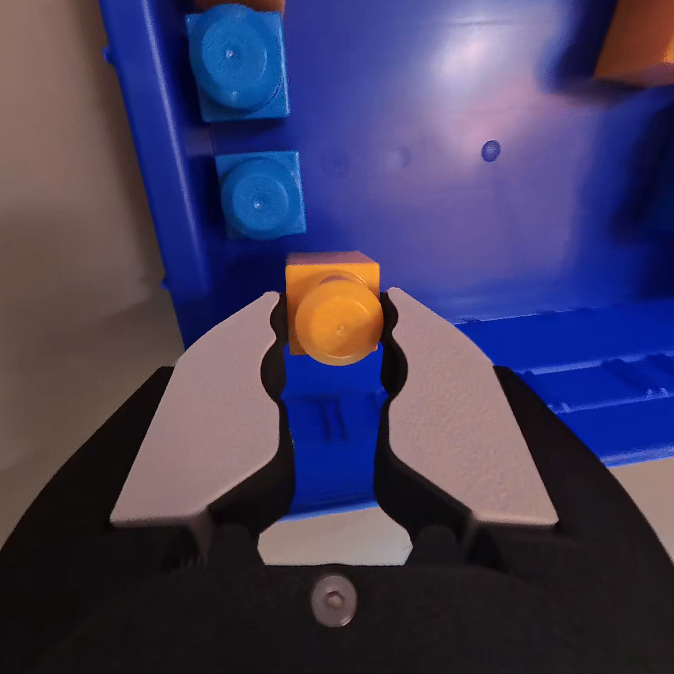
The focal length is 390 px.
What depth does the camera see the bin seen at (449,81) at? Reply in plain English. 17 centimetres, roughly.
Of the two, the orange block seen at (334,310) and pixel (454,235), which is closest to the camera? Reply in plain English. Pretty sure it's the orange block seen at (334,310).
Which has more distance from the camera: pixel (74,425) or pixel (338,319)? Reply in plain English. Pixel (74,425) is the more distant one.
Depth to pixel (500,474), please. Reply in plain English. It's about 7 centimetres away.
